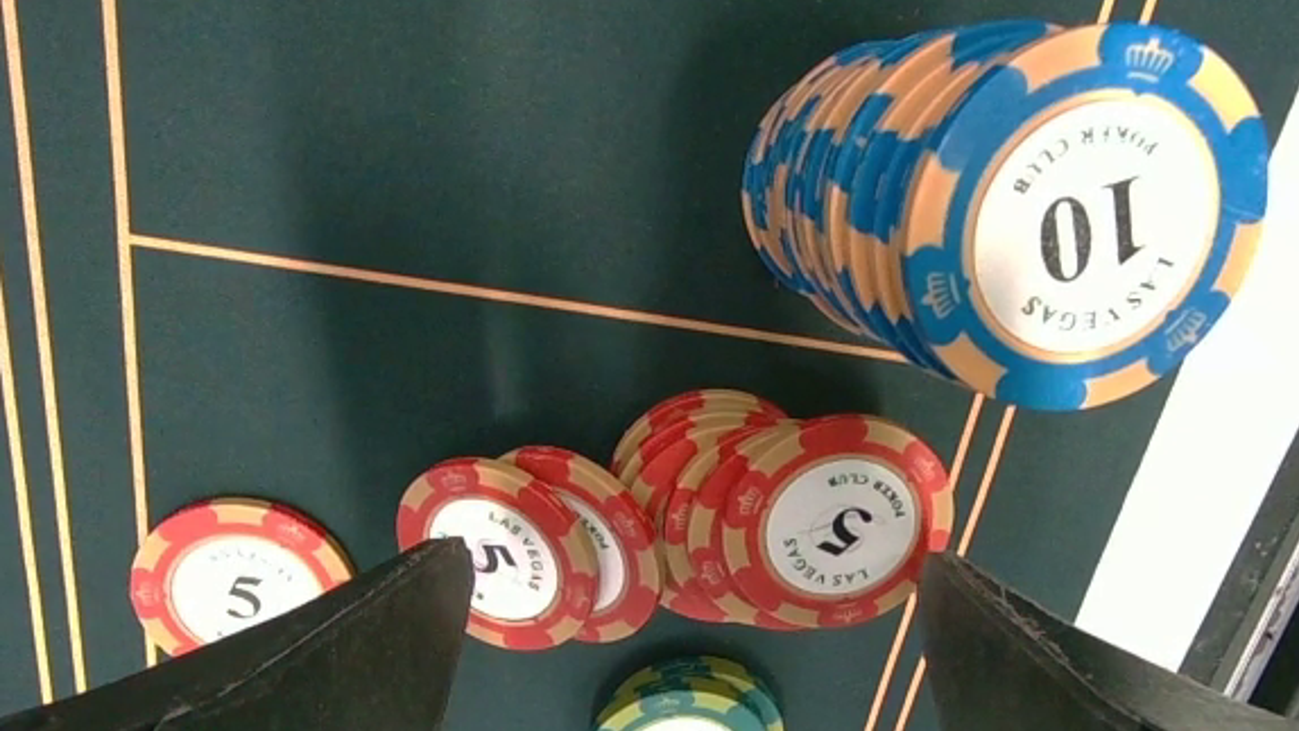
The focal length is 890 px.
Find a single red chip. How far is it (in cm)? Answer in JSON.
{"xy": [227, 573], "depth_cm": 16.4}
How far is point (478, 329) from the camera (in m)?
0.15
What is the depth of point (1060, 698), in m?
0.09
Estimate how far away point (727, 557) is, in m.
0.14
